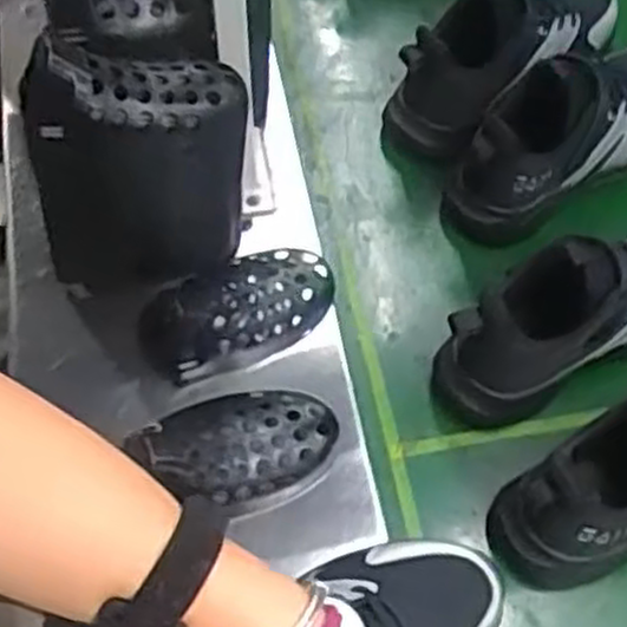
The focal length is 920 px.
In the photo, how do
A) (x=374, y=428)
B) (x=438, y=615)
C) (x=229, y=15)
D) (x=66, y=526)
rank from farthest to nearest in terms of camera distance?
1. (x=374, y=428)
2. (x=229, y=15)
3. (x=438, y=615)
4. (x=66, y=526)

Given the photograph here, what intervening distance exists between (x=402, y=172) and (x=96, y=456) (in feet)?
1.572

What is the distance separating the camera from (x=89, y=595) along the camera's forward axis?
0.367 m

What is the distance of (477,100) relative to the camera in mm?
739

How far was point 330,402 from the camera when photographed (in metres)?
0.640

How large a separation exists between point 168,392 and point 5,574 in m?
0.292

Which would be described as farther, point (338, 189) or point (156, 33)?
point (338, 189)

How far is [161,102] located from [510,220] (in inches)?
11.68

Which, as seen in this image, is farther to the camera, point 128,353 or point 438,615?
point 128,353

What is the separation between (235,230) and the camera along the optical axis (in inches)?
28.29

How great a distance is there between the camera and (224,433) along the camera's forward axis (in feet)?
1.973

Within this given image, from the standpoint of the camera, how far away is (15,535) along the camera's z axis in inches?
14.00

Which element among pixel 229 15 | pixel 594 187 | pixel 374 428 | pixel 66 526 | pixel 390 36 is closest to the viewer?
pixel 66 526

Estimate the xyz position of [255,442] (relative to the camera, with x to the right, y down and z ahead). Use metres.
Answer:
(-0.037, 0.083, 0.601)

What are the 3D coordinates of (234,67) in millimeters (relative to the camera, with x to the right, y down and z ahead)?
(-52, -161, 613)

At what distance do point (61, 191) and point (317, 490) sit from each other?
265mm

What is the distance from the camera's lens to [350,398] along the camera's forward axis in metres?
0.651

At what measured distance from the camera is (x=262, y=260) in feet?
2.292

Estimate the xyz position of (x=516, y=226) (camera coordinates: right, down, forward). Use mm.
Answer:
(161, -69, 725)

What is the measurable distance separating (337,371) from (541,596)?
0.207m

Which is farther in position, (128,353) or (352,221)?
(352,221)

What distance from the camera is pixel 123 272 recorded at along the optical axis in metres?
0.678

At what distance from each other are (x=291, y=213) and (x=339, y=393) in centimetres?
17.1
